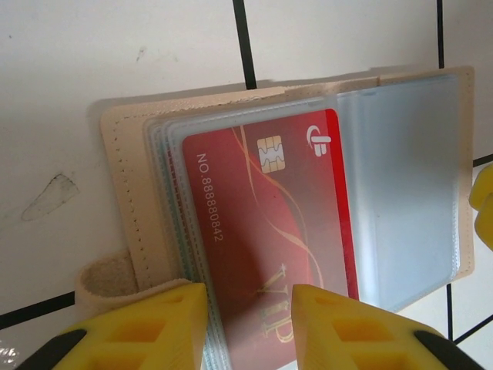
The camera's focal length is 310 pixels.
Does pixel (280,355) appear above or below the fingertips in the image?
In the image, pixel (280,355) is below the fingertips.
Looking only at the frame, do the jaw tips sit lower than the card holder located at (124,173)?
Yes.
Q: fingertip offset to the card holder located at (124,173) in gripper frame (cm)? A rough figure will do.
4 cm to the left, 4 cm up and 1 cm forward, gripper frame.
